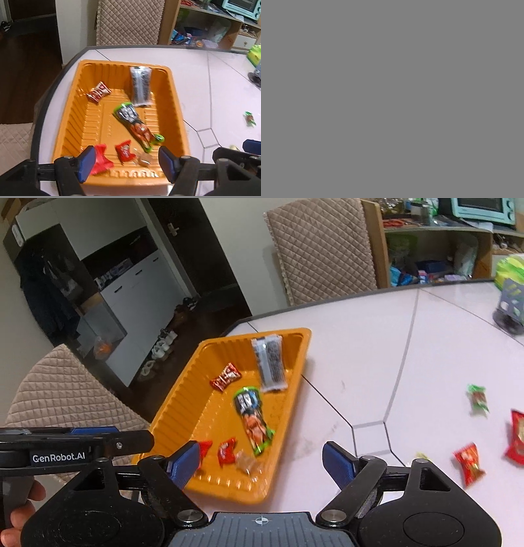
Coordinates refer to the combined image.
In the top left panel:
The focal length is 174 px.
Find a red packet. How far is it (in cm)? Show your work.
Position in the image: (99, 92)
Edges: (91, 100), (106, 86)
Size in pixels = sqrt((106 - 91)^2 + (100 - 86)^2) = 21 px
Physical size: about 4.8 cm
Distance = focal length * physical size / size in pixels = 174 * 4.8 / 21 = 39.8 cm
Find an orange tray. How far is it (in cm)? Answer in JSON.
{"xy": [174, 101], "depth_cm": 33.6}
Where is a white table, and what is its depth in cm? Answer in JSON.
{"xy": [213, 80], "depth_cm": 50.7}
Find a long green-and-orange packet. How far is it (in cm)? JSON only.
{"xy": [135, 125], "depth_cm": 33.9}
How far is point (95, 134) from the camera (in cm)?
34.4
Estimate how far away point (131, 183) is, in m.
0.228
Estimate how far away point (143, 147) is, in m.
0.334
